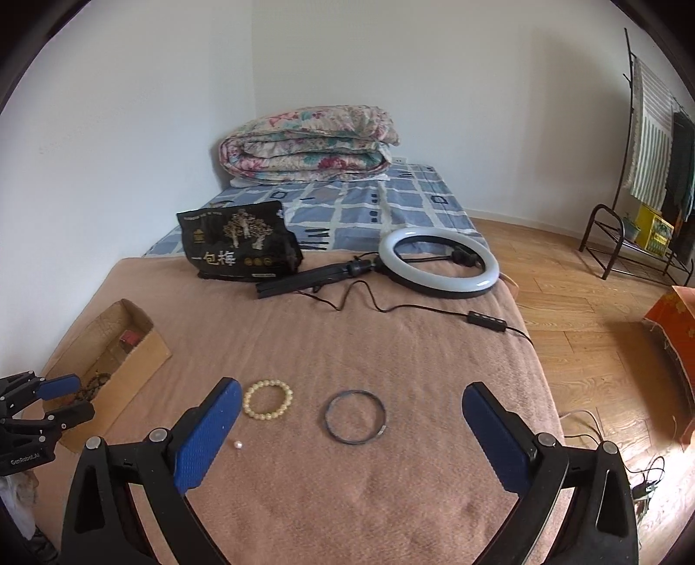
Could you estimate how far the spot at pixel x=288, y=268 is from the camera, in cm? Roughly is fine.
The camera is 45 cm from the spot at pixel x=288, y=268.
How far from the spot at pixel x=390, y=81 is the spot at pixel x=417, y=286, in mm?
My estimate is 1309 mm.
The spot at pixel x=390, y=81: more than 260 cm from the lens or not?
Nope.
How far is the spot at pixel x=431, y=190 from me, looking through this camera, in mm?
Close to 961 mm.
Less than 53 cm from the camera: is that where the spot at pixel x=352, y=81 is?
Nope.
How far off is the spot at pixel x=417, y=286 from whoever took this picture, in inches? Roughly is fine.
It's roughly 18 in from the lens.
